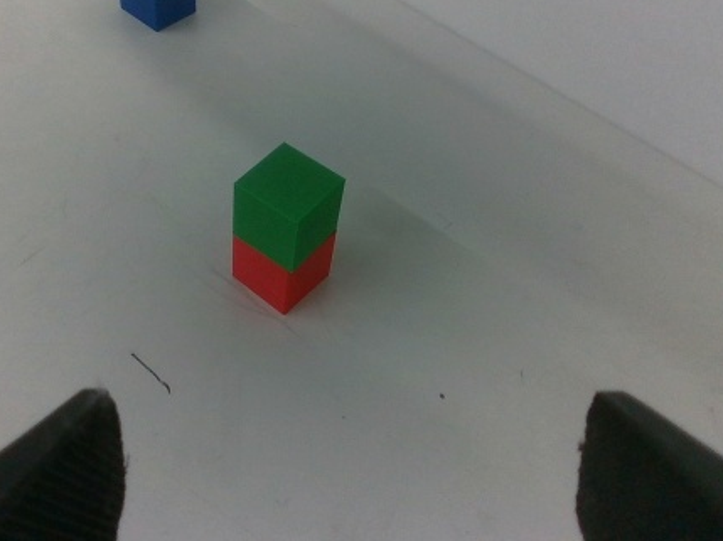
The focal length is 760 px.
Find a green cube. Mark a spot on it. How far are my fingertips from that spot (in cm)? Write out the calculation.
Where the fingertips would meet: pixel (358, 439), depth ~ 11.9 cm
Green cube: pixel (287, 194), depth ~ 46.3 cm
Ahead = object depth - fingertip depth = 46.3 - 11.9 = 34.4 cm
Right of the fingertips ~ -2.4 cm
Down from the fingertips ~ -5.7 cm
Straight-line distance = sqrt(ahead**2 + right**2 + down**2) = sqrt(34.4**2 + (-2.4)**2 + (-5.7)**2) = 35.0 cm
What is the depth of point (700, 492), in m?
0.087
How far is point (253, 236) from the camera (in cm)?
48.8
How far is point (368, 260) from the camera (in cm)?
56.4
